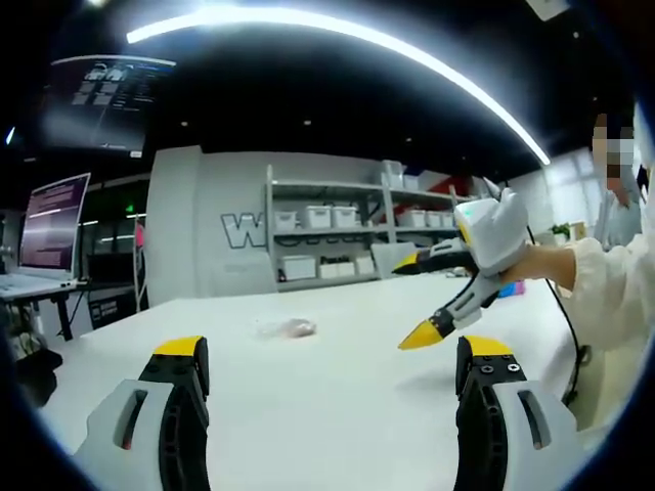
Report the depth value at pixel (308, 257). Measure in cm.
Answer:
259.5 cm
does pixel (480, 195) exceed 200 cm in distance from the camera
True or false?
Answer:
true
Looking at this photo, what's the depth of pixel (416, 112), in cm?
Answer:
248.7 cm
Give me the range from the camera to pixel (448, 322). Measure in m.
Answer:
0.190 m
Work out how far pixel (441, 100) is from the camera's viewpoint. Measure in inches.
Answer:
87.2 in
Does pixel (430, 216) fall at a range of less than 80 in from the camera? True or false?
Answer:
false
